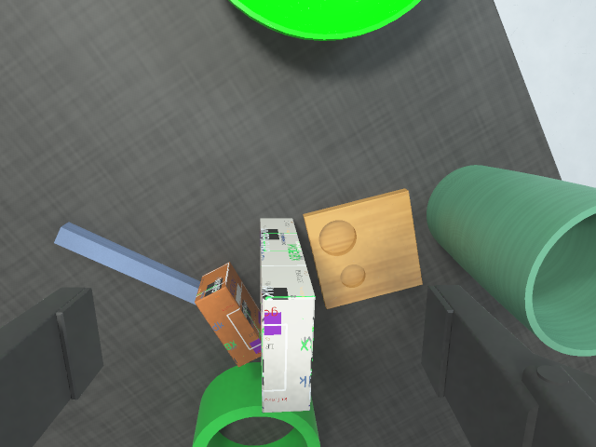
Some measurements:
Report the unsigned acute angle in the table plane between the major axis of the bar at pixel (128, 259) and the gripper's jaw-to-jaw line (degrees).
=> 30°
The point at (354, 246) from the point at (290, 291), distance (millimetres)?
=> 122 mm
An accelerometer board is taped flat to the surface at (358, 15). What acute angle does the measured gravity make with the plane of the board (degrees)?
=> 39°
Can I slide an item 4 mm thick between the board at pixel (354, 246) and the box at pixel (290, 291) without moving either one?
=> Yep
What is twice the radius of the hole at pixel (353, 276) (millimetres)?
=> 19 mm
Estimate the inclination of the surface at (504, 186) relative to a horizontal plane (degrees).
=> 87°
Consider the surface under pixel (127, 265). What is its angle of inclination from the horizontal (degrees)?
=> 0°
